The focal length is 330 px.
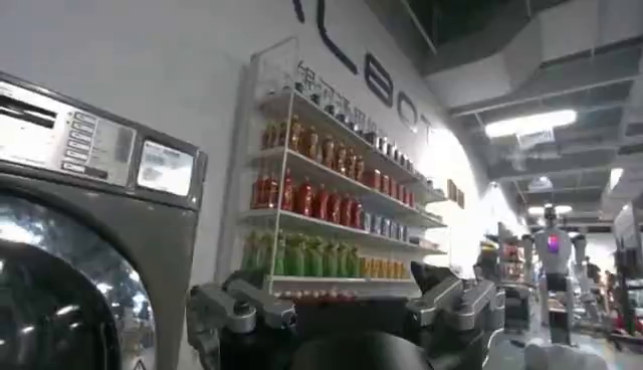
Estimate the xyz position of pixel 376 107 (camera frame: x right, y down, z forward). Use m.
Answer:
(0.518, -0.860, 3.392)

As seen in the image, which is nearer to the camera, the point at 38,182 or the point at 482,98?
the point at 38,182

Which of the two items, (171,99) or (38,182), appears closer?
(38,182)

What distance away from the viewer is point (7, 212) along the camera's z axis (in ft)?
1.452

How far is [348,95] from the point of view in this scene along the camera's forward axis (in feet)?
9.770

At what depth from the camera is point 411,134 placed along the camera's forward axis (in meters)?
4.055

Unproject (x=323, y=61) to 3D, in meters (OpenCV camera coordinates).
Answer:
(-0.020, -1.059, 2.715)

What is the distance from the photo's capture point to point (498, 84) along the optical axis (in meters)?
4.301

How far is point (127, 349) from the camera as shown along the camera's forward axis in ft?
1.730

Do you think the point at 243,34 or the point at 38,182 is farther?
the point at 243,34

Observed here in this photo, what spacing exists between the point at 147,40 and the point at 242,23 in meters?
0.678

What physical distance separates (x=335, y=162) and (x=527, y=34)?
2.961 meters

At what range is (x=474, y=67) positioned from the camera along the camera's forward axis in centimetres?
401.6

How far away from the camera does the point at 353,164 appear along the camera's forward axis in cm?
230.8

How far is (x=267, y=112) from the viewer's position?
1.981m

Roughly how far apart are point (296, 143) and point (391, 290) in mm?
1597

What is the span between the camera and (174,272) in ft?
2.052

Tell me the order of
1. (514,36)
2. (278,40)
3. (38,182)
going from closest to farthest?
(38,182)
(278,40)
(514,36)

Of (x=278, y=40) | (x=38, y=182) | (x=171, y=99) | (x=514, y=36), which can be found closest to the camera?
(x=38, y=182)

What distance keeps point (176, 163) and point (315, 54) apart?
2258 mm

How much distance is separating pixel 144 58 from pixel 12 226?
138.7 cm

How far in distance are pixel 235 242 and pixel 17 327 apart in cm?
134.2

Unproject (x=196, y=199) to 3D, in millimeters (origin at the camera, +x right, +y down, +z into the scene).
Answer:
(-267, 16, 688)
